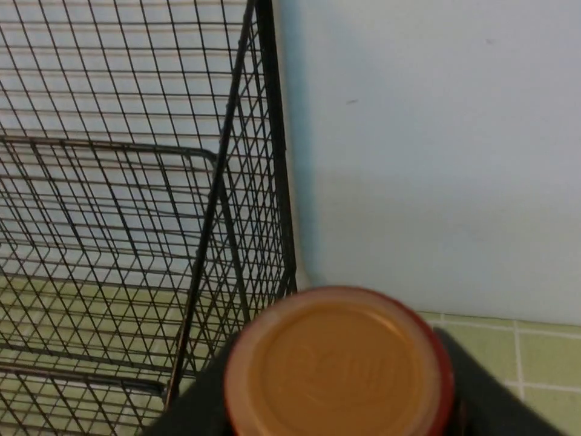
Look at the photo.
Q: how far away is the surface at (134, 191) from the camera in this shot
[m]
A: About 0.370 meters from the camera.
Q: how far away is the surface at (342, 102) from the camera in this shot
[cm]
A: 28.3 centimeters, roughly.
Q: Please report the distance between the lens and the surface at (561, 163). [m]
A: It's 0.279 meters away.
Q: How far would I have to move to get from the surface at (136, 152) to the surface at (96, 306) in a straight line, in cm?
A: About 13.6 centimeters, straight-line.
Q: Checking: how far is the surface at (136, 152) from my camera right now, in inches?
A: Around 13.5 inches.
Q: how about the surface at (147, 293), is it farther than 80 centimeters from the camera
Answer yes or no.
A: no
